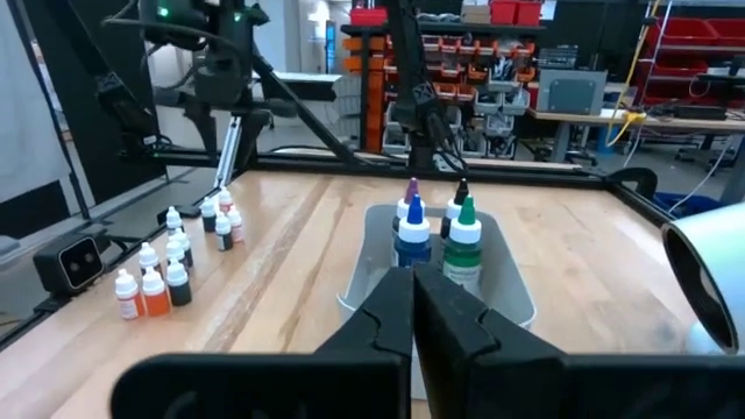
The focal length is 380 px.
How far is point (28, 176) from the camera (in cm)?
196.5
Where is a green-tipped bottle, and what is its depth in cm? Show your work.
Pixel: (461, 251)
Opposite edges: (444, 246), (480, 246)
Span in pixels = 480 - 444 = 36 px
True span ≈ 3.2 cm
Depth = focal length × true span / span in pixels = 380 × 3.2 / 36 = 33.8 cm
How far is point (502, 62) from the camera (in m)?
2.099
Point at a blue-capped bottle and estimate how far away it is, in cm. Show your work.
Pixel: (412, 240)
Opposite edges: (398, 231), (429, 230)
Span in pixels = √((429 - 398)² + (231 - 230)²) = 31 px
True span ≈ 2.6 cm
Depth = focal length × true span / span in pixels = 380 × 2.6 / 31 = 31.9 cm
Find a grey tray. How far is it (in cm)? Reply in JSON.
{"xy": [505, 295], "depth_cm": 31.0}
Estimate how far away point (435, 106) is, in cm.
70.3
